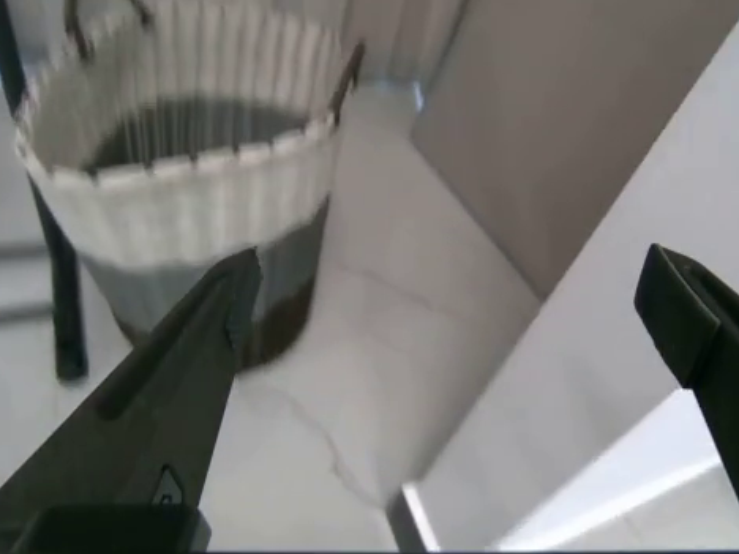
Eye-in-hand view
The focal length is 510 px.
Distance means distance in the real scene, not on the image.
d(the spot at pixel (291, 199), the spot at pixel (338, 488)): 17.9 in
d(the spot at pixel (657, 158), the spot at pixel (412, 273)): 32.8 in
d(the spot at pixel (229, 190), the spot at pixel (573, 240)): 31.9 in
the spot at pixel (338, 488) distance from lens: 31.1 in
